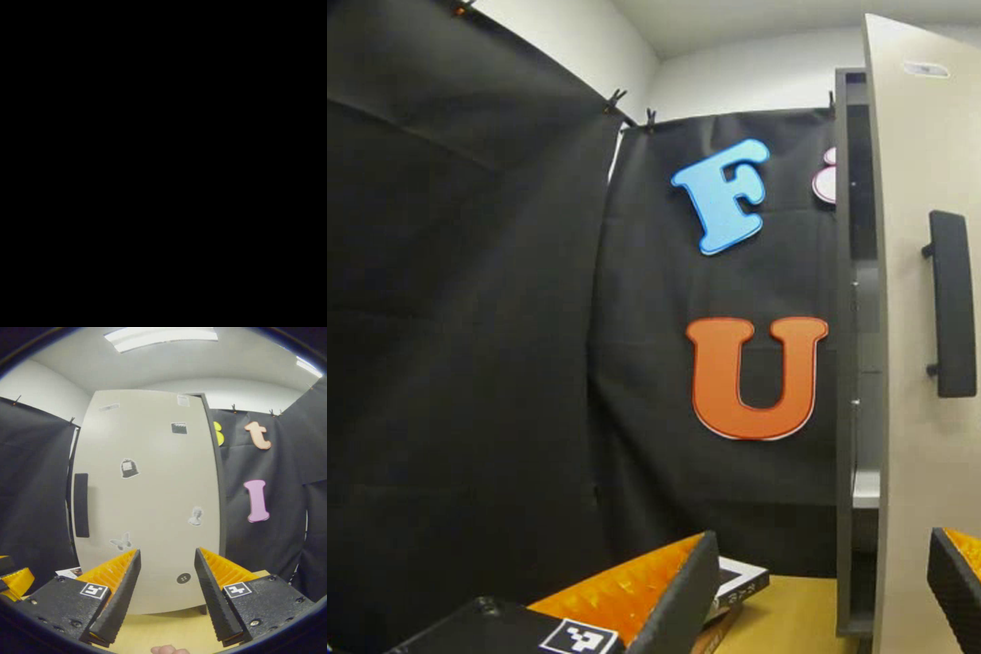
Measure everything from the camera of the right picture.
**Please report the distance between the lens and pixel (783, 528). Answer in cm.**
76.3

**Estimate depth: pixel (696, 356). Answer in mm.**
955

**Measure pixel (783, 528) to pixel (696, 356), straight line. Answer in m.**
0.456

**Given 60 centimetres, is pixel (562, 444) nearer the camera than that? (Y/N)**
N.

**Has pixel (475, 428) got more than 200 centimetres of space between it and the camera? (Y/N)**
N.

